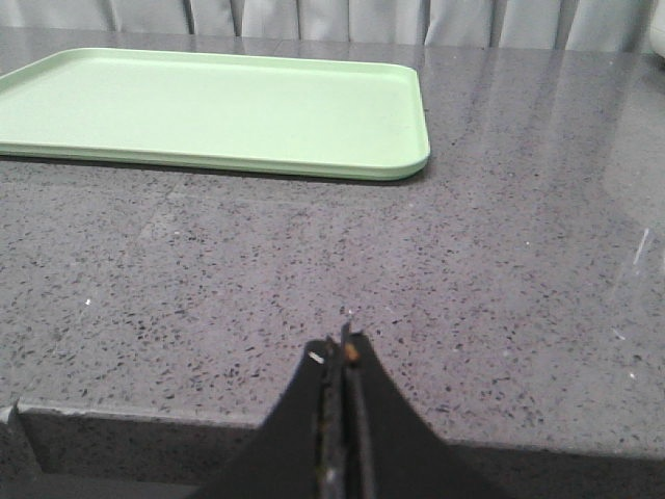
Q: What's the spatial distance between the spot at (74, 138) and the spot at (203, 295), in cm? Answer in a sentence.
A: I get 21.4 centimeters.
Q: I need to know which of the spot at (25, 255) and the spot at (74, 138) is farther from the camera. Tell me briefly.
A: The spot at (74, 138), by depth.
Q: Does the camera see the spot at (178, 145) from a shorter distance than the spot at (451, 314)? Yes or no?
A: no
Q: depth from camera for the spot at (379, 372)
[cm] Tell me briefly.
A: Around 9.5 centimeters.
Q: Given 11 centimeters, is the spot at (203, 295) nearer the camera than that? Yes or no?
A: no
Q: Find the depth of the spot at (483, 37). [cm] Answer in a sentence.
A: The depth is 70.0 centimeters.
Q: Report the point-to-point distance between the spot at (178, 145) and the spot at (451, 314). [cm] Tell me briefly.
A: Straight line: 24.0 centimeters.
